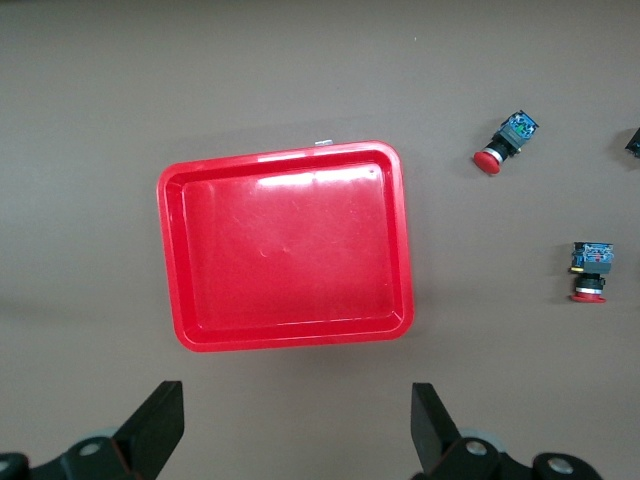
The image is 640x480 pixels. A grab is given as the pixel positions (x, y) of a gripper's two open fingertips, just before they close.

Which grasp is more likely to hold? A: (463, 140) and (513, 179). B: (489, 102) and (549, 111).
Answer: A

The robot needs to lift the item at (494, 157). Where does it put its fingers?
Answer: [[486, 129], [520, 158]]

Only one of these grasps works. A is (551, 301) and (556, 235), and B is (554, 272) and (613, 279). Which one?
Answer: B

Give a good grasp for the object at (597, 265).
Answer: [[583, 303], [586, 237]]

